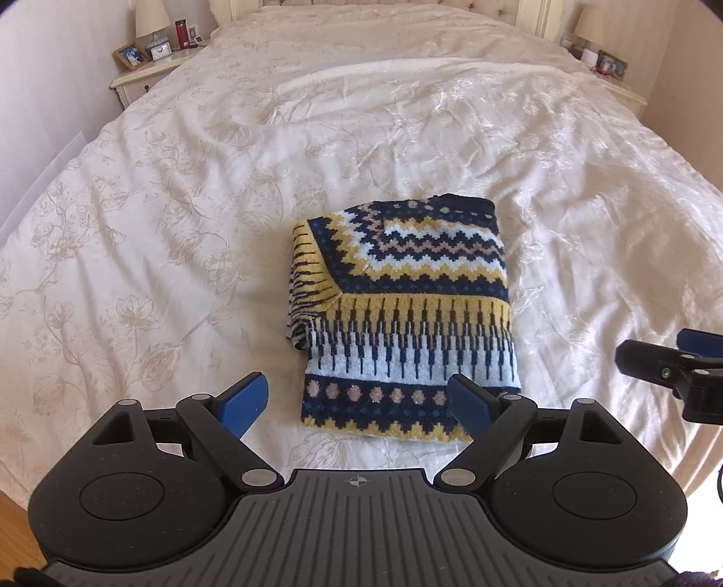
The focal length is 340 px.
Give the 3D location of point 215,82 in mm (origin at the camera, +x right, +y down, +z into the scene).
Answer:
(-363, -564, 671)

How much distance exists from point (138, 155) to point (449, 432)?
65.3 cm

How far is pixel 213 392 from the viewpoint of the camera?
10.96 inches

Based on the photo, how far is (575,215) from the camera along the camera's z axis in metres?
0.408

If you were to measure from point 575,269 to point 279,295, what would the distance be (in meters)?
0.351

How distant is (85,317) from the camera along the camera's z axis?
0.986 ft

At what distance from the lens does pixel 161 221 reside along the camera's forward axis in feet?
1.252

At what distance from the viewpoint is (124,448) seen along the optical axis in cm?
6.1

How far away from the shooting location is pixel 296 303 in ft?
1.046

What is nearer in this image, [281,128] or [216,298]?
[216,298]

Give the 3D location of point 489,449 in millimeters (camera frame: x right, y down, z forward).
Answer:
(31, 34, 69)

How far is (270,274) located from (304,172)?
173 millimetres

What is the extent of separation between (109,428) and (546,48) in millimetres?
1763

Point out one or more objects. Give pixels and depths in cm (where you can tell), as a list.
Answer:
- cream floral-embroidered bedspread [180,203]: 40.2 cm
- red bottle [182,33]
- cream bedside table [144,76]: 108.3 cm
- cream-shaded lamp [151,17]
- small clock [161,49]: 108.0 cm

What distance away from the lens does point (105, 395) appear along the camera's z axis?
259mm

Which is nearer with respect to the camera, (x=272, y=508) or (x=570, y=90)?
(x=272, y=508)

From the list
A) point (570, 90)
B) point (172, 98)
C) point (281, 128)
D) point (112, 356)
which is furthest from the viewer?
point (570, 90)

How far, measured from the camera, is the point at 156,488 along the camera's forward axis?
0.168 feet
